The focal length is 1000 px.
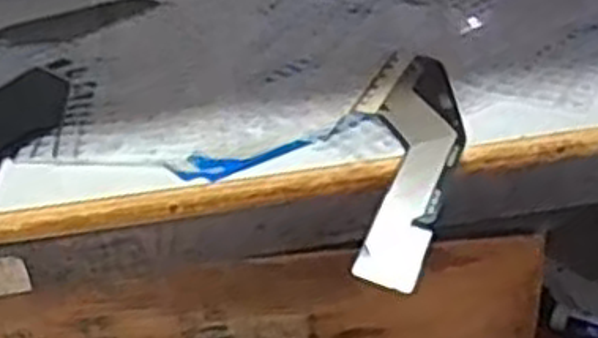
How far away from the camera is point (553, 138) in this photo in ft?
1.352

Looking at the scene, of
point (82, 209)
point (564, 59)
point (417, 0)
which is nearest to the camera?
point (82, 209)

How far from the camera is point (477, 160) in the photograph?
15.96 inches

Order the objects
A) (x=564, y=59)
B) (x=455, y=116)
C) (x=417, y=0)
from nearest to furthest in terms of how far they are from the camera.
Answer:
(x=455, y=116) < (x=564, y=59) < (x=417, y=0)

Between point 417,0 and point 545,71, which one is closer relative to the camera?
point 545,71

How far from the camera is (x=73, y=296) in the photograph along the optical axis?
1.588 ft

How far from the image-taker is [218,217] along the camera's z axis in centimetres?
39.9

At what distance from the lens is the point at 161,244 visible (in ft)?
1.318

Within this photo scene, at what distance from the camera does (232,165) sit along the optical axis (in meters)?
0.398

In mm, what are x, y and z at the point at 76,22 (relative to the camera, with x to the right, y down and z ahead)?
(-122, -80, 544)

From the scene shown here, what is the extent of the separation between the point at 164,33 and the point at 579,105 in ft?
0.685

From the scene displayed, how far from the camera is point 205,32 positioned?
511 mm

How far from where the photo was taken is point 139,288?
48.7 cm

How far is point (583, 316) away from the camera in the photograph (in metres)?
0.619

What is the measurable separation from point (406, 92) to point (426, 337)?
143 millimetres

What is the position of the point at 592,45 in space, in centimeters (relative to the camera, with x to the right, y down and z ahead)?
(13.7, -5.8, 47.7)

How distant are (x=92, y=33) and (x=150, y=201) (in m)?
0.168

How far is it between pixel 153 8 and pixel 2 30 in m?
0.084

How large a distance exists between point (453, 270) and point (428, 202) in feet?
0.383

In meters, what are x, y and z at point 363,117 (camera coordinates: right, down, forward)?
(0.027, -0.022, 0.425)

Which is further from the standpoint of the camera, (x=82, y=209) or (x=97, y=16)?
(x=97, y=16)

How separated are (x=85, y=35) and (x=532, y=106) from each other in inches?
9.21

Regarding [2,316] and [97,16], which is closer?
[2,316]
